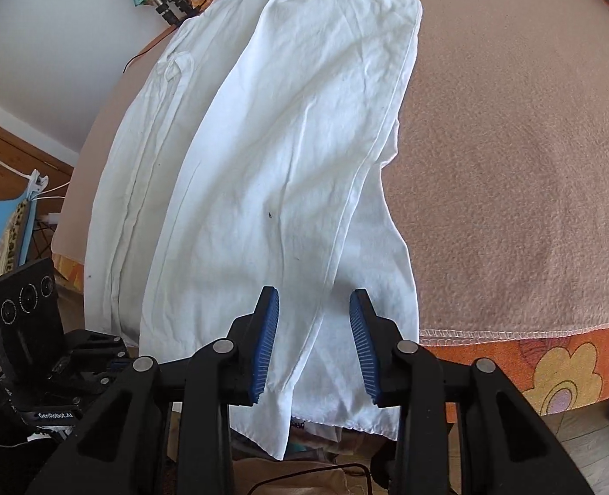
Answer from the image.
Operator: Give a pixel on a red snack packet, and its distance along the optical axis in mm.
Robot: I don't see any red snack packet in this image.
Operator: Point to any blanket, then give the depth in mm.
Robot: [526, 148], 104 mm
